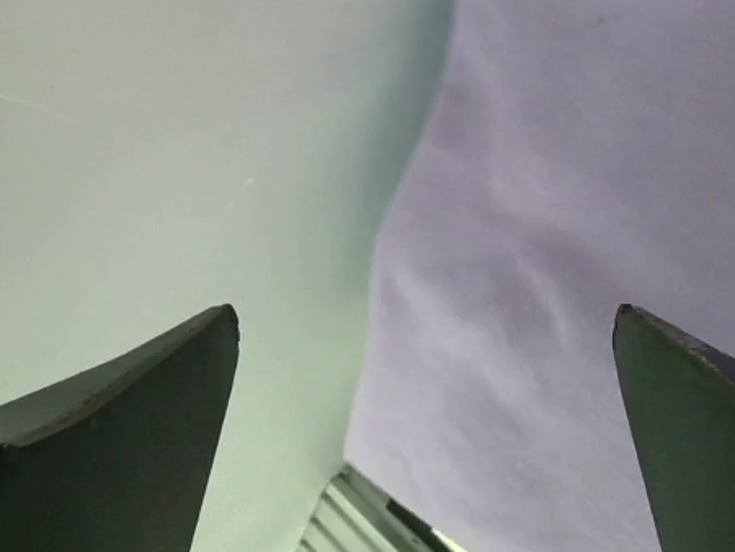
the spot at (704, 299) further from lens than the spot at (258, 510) no
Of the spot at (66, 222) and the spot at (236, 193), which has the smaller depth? spot at (66, 222)
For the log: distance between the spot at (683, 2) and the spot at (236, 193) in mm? 157
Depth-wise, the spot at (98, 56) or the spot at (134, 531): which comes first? spot at (134, 531)
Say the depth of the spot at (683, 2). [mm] 174
